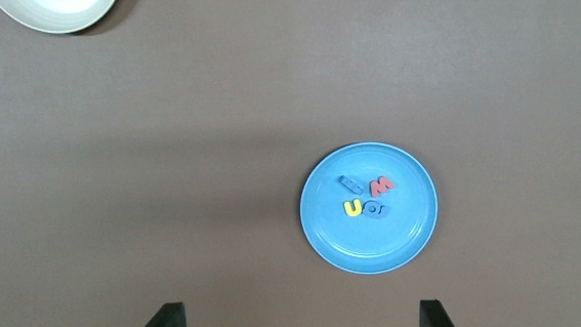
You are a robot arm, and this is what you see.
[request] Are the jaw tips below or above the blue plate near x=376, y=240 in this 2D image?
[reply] below
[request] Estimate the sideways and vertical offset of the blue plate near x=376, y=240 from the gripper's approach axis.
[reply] right 8.5 centimetres, down 10.7 centimetres
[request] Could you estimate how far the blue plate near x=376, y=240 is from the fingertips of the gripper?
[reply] 44.6 centimetres
